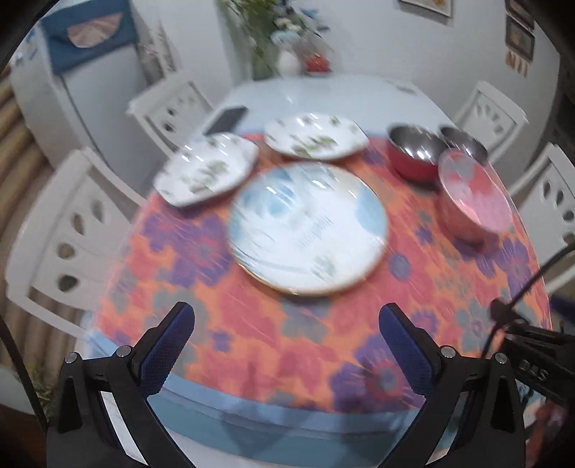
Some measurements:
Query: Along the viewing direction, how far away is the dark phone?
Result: about 0.520 m
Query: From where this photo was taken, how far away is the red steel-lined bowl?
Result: about 0.327 m
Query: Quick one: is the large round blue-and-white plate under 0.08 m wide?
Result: no
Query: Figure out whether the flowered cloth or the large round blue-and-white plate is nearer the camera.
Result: the flowered cloth
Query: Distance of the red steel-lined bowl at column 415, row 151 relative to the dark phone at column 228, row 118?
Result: about 0.466 m
